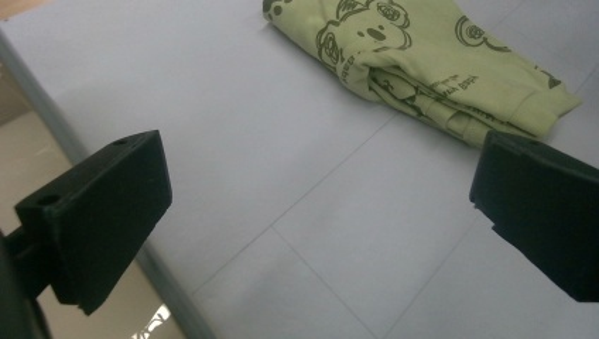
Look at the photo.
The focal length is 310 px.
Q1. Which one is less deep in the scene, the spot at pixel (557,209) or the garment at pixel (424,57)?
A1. the spot at pixel (557,209)

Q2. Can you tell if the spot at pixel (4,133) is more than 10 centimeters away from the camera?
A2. yes

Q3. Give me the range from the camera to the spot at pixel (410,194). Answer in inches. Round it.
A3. 8 inches

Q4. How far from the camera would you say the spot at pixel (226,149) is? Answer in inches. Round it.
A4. 9 inches

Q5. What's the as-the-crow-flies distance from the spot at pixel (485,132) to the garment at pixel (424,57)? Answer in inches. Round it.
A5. 3 inches

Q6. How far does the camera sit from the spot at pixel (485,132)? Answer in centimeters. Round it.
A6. 21 centimeters

